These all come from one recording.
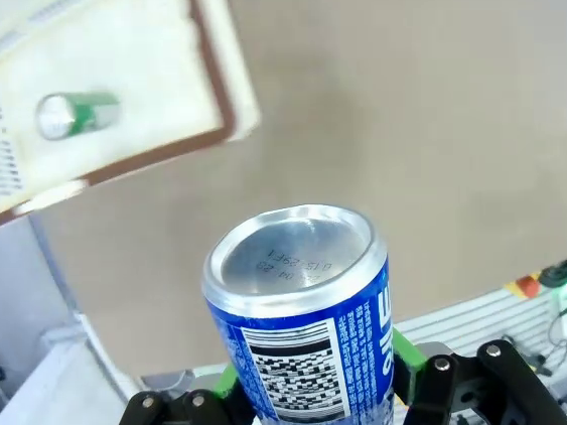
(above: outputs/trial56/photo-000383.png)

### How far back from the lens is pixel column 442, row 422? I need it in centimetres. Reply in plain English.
Roughly 7.7 cm.

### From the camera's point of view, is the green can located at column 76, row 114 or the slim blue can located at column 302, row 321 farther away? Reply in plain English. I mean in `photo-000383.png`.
I'd go with the green can.

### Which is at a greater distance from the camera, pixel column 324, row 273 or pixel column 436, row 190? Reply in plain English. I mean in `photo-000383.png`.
Pixel column 436, row 190, I'd say.

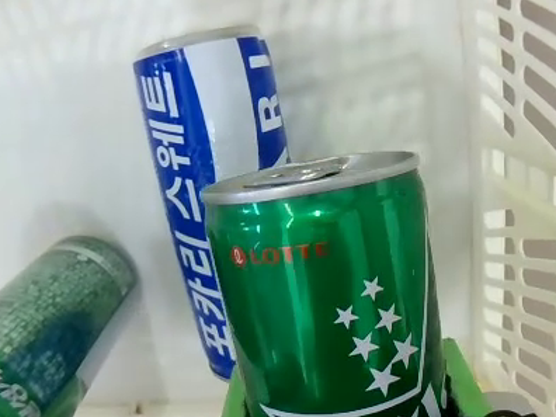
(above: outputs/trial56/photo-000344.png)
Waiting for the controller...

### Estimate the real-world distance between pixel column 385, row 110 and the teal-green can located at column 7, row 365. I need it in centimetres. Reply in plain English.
Approximately 17.5 cm.

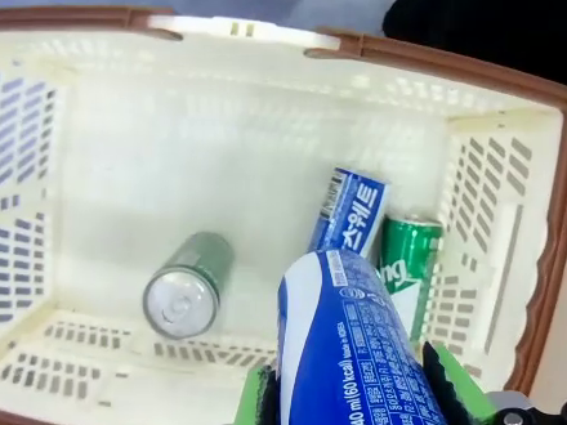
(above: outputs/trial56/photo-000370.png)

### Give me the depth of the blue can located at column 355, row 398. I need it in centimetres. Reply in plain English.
Around 10.6 cm.

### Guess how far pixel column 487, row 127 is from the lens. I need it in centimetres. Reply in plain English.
Pixel column 487, row 127 sits about 33.2 cm away.

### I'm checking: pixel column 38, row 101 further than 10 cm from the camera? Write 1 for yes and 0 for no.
1

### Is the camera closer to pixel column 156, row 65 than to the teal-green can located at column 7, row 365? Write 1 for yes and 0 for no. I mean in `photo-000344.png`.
0

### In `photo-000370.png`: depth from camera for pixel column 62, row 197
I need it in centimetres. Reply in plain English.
Approximately 42.3 cm.

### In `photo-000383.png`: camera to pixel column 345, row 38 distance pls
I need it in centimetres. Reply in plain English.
Estimated at 42.3 cm.

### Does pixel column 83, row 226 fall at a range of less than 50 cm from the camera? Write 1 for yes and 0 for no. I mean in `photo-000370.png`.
1

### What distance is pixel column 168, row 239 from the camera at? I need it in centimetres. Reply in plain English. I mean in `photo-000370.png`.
Looks like 42.9 cm.

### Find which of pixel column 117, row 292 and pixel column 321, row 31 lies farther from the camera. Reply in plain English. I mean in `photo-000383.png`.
Pixel column 117, row 292 is the farther one.

